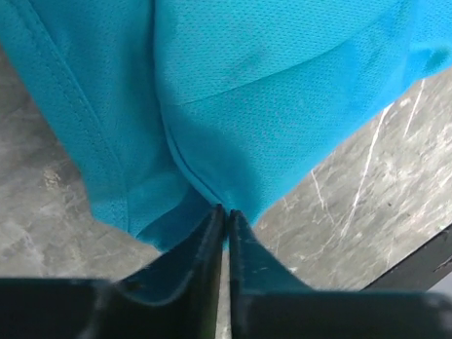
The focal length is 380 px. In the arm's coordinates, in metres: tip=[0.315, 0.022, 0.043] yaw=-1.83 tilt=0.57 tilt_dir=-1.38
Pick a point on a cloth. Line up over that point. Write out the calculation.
Cloth: at (198, 67)
Spot straight below the gripper: (214, 202)
Offset right in the image ≈ -0.001 m
Offset up in the image ≈ 0.056 m
Image right, in the arm's axes = (cos(yaw), sin(yaw)) = (cos(-1.83), sin(-1.83)) = (-0.256, -0.967)
Image up, in the arm's axes = (-sin(yaw), cos(yaw)) = (0.967, -0.256)
Move = offset right × image right + offset up × image up = -0.001 × (-0.256, -0.967) + 0.056 × (0.967, -0.256) = (0.054, -0.013) m
Target = tip + move = (0.315, 0.022) + (0.054, -0.013) = (0.369, 0.009) m
Distance to move = √(0.054² + (-0.013)²) = 0.056 m
Lined up to begin with (within 0.02 m)? 0.056 ≥ 0.02, so no
